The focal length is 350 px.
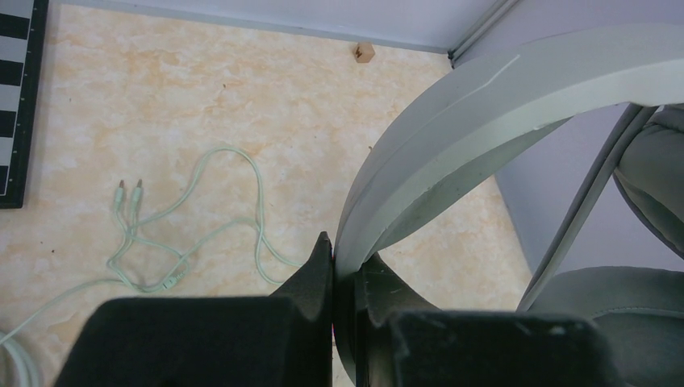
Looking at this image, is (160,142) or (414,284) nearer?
(160,142)

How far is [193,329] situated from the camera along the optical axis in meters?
0.036

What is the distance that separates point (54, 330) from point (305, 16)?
62.9 centimetres

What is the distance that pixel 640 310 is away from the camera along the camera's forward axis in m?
0.156

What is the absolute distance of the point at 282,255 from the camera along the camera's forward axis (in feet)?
1.706

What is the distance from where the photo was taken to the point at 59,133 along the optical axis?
0.447 m

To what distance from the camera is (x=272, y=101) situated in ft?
1.985

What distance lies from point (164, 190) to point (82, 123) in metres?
0.137

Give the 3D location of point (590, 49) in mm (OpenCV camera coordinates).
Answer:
(54, -32, 76)

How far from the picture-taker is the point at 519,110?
0.246 feet

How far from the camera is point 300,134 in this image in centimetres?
60.8

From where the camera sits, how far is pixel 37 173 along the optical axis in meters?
0.421

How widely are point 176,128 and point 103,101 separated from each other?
3.89 inches

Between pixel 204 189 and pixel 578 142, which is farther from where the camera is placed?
pixel 578 142

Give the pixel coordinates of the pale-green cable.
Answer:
[193, 234]

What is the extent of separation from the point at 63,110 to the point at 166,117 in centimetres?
12.3

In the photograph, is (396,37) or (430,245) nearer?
(430,245)

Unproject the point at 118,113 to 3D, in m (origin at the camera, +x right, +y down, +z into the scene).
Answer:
(-0.323, -0.113, 0.487)
